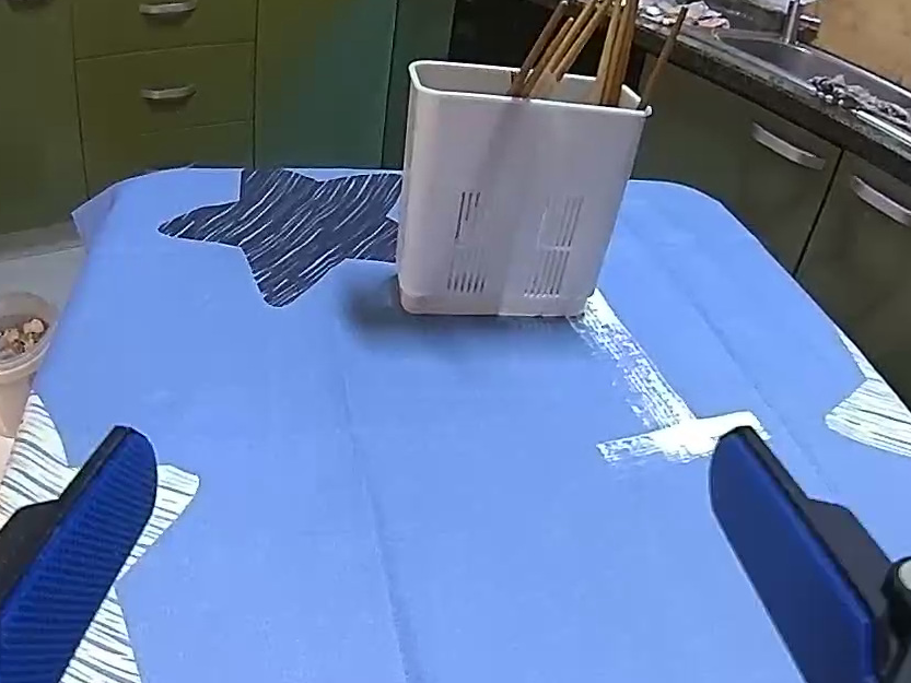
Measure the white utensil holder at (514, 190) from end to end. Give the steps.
True size ≈ 13.7 cm
Endpoints: (404, 185), (620, 201)
Size in pixels = √((620 - 404)² + (201 - 185)²) = 217 px
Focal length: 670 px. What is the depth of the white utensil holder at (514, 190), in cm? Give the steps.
Depth = focal length × true size / size in pixels = 670 × 13.7 / 217 = 42.3 cm
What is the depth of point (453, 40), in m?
1.586
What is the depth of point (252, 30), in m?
1.611
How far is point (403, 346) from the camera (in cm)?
42.1
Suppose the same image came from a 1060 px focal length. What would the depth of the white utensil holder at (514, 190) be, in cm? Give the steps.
Depth = focal length × true size / size in pixels = 1060 × 13.7 / 217 = 66.9 cm
